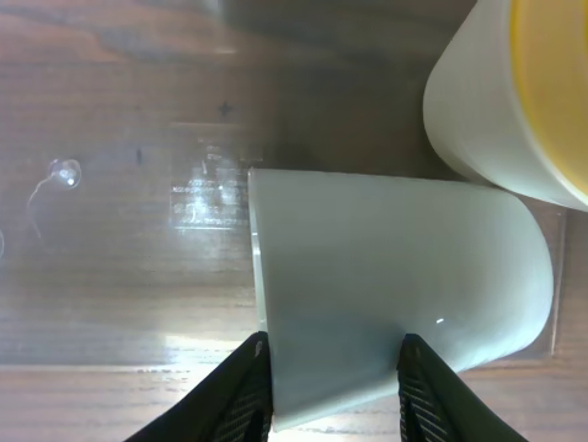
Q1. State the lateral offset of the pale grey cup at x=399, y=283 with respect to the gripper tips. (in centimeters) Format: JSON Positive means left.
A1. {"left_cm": -1.7}

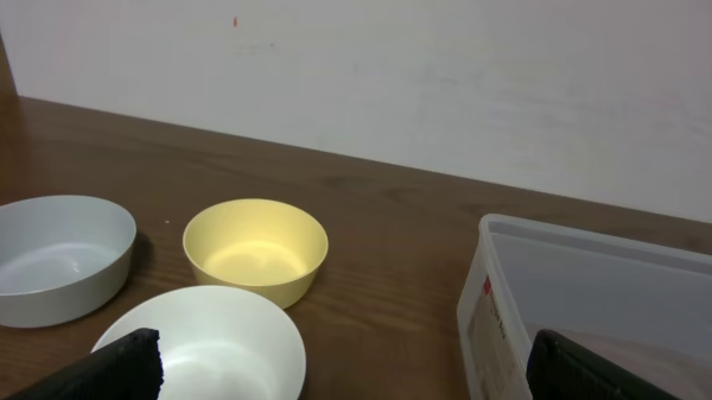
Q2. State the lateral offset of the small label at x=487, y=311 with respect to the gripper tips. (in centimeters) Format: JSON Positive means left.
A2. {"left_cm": -9.8}

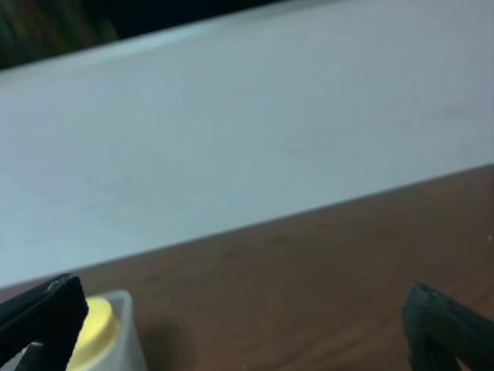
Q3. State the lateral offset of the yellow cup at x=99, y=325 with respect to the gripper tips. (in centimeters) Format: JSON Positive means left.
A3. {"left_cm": 12.5}

